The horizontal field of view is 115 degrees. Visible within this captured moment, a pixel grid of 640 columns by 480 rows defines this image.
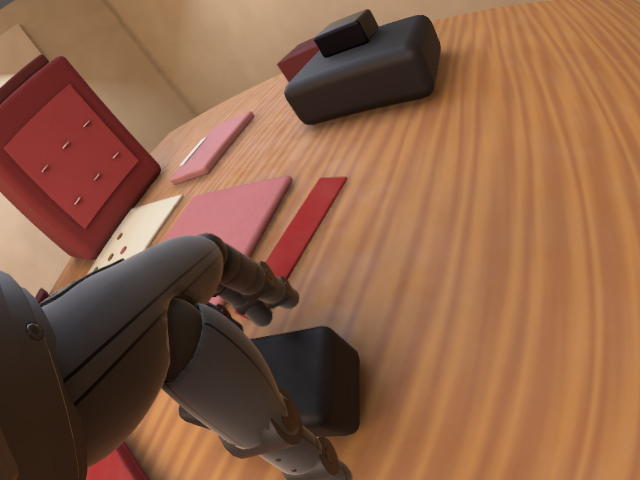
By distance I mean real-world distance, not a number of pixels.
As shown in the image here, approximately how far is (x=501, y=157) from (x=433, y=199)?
0.08 meters

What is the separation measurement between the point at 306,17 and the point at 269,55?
42.4 cm

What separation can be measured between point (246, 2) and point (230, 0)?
0.12m

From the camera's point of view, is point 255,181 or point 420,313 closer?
point 420,313

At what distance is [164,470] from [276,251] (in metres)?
0.24

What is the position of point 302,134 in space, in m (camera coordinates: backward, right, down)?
(-0.481, -0.027, -0.166)

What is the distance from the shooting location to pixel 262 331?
26.3 centimetres

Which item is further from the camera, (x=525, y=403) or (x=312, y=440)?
(x=525, y=403)

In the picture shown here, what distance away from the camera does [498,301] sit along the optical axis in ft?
0.58

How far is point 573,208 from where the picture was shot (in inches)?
7.16

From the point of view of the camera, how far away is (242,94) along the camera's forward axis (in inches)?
37.72

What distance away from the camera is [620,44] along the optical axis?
24.5 cm

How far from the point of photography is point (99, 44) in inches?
71.23

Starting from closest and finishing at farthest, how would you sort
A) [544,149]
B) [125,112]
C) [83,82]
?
1. [544,149]
2. [83,82]
3. [125,112]

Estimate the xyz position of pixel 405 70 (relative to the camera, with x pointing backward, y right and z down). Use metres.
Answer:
(-0.339, 0.104, -0.205)

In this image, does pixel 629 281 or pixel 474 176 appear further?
pixel 474 176

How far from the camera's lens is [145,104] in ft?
7.35

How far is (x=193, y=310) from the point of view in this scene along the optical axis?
84 millimetres

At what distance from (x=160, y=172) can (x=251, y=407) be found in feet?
3.05

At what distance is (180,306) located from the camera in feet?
0.27

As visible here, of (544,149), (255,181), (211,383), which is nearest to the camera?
(211,383)

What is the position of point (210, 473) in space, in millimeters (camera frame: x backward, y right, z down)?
(-191, -85, 181)

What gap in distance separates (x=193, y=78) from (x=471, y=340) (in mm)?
2823
